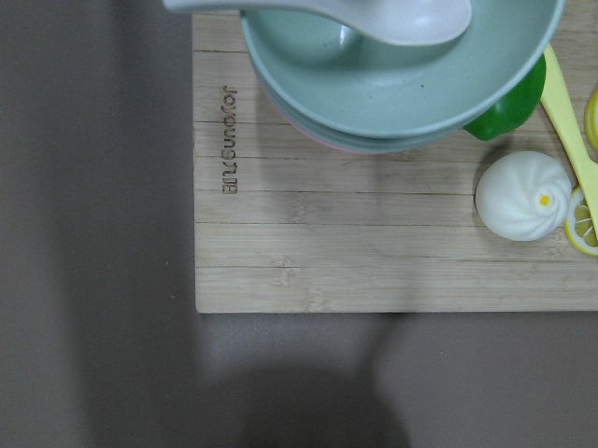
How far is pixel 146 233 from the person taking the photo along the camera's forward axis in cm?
30.8

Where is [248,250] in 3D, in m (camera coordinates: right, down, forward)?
(-0.036, 0.019, 0.298)

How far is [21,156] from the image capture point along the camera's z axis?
296 mm

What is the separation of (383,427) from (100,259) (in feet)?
0.818

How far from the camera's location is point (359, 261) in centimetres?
30.4

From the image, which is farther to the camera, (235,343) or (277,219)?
(235,343)

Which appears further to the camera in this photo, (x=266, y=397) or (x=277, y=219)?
(x=266, y=397)

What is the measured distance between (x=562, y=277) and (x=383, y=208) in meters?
0.145

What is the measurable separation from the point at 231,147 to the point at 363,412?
0.225 meters

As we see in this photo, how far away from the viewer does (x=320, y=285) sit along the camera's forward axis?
1.000ft

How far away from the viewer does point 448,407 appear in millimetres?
340

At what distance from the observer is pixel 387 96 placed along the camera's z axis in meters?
0.228

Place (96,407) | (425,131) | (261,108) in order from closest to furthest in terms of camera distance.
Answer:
(425,131), (261,108), (96,407)

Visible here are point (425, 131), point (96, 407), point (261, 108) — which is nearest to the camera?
point (425, 131)

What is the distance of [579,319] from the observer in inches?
13.28

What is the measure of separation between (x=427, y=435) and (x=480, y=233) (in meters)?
0.167

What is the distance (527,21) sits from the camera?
0.608 ft

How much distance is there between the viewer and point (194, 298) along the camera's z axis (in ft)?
1.037

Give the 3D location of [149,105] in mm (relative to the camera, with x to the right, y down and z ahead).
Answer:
(-104, -81, 297)

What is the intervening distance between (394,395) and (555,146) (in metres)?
0.219

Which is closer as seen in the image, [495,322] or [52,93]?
[52,93]

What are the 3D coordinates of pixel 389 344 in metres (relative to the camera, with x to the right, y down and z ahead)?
(0.068, 0.094, 0.330)

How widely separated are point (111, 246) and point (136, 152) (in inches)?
2.74
